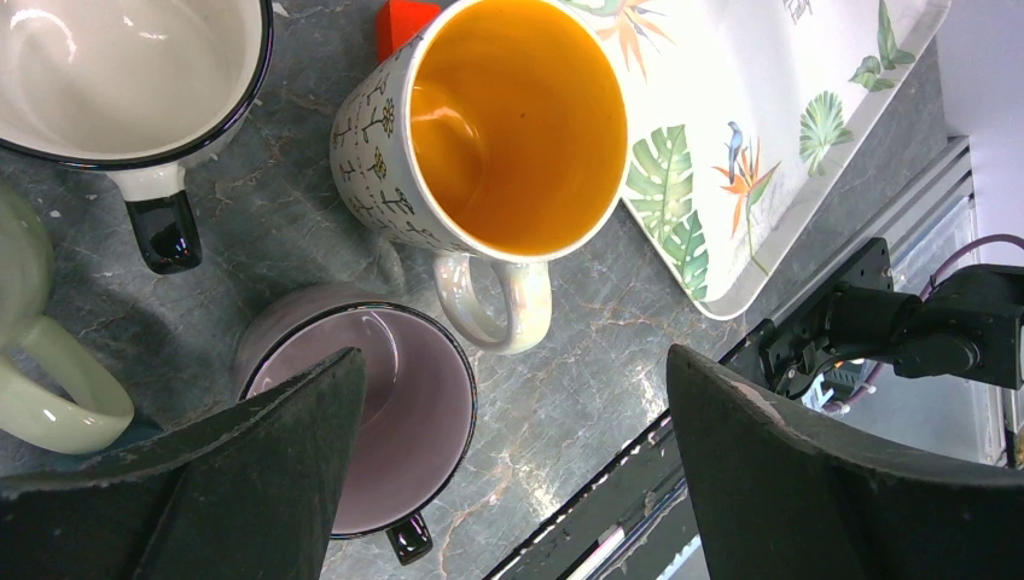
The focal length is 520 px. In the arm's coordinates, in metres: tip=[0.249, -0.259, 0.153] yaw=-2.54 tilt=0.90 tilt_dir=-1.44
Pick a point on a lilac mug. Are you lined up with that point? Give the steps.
Lilac mug: pixel (417, 419)
Going straight down, the gripper lands at: (440, 326)
Gap right in the picture ≈ 0.001 m
Gap up in the picture ≈ -0.047 m
Picture right, in the arm's axes = (cos(yaw), sin(yaw)) = (cos(-2.54), sin(-2.54)) = (-0.824, -0.566)
Picture up, in the arm's axes = (-sin(yaw), cos(yaw)) = (0.566, -0.824)
Move = gap right × picture right + gap up × picture up = 0.001 × (-0.824, -0.566) + (-0.047) × (0.566, -0.824) = (-0.027, 0.038) m
Goal = tip + move = (0.249, -0.259) + (-0.027, 0.038) = (0.222, -0.221) m
Distance to move = √((-0.027)² + 0.038²) = 0.047 m
Lined up (within 0.02 m)? 0.047 ≥ 0.02, so no
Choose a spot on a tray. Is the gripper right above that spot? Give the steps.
Tray: pixel (762, 79)
Going straight down, the gripper lands at: (440, 326)
Gap right in the picture ≈ 0.289 m
Gap up in the picture ≈ 0.147 m
Picture right, in the arm's axes = (cos(yaw), sin(yaw)) = (cos(-2.54), sin(-2.54)) = (-0.824, -0.566)
Picture up, in the arm's axes = (-sin(yaw), cos(yaw)) = (0.566, -0.824)
Move = gap right × picture right + gap up × picture up = 0.289 × (-0.824, -0.566) + 0.147 × (0.566, -0.824) = (-0.155, -0.285) m
Goal = tip + move = (0.249, -0.259) + (-0.155, -0.285) = (0.094, -0.544) m
Distance to move = √((-0.155)² + (-0.285)²) = 0.324 m
Lined up (within 0.02 m)? 0.324 ≥ 0.02, so no
